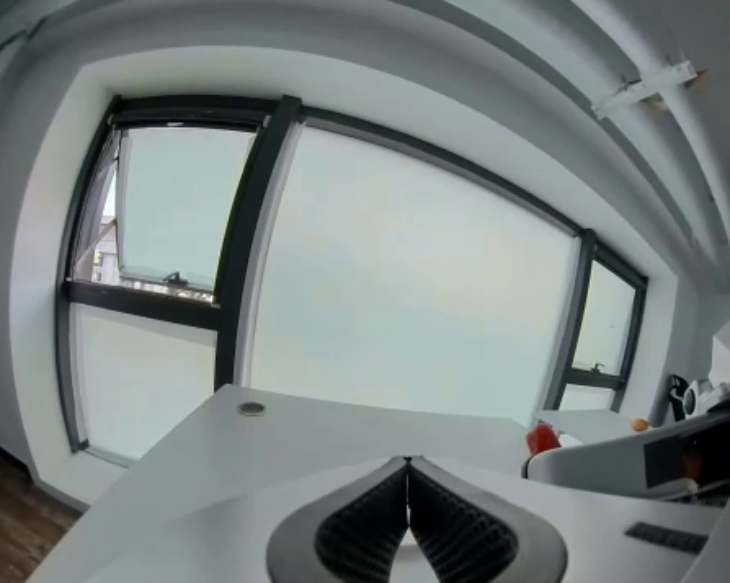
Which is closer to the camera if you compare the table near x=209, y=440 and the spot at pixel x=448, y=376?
The table near x=209, y=440, by the look of it.
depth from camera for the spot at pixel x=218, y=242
I'd estimate 0.935m.
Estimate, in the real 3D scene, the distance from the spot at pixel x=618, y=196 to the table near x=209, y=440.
It's about 1.714m.
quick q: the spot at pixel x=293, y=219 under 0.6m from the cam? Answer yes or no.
No
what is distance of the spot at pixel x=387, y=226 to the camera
Around 0.973m.
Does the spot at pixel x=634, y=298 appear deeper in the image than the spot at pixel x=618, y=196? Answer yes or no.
Yes
